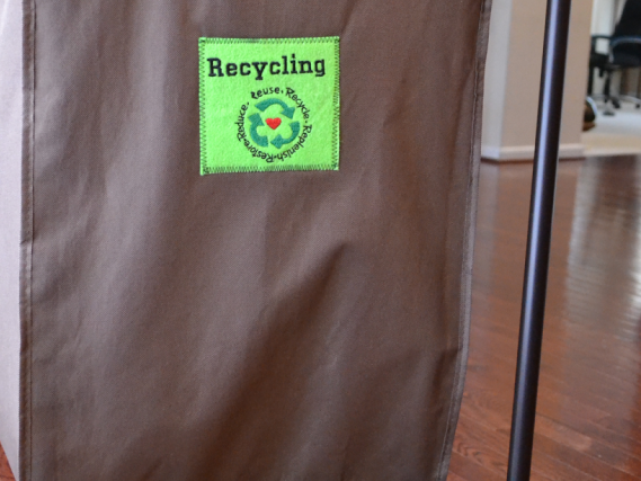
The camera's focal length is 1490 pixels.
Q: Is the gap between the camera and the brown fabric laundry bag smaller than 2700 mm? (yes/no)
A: yes
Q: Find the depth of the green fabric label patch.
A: From the lens, the green fabric label patch is about 1176 mm away.
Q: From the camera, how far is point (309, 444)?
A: Point (309, 444) is at a depth of 1266 mm.
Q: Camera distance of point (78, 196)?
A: The distance between the lens and point (78, 196) is 1155 mm.
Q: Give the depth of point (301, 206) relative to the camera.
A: From where the picture was taken, point (301, 206) is about 1204 mm away.
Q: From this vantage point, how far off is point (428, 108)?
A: Looking through the camera, point (428, 108) is about 1227 mm away.
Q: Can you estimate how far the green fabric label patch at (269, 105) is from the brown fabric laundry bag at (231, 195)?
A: Straight-line distance, the brown fabric laundry bag at (231, 195) to the green fabric label patch at (269, 105): 77 mm.
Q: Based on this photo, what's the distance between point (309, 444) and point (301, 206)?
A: A string stretched from point (309, 444) to point (301, 206) would measure 208 mm.
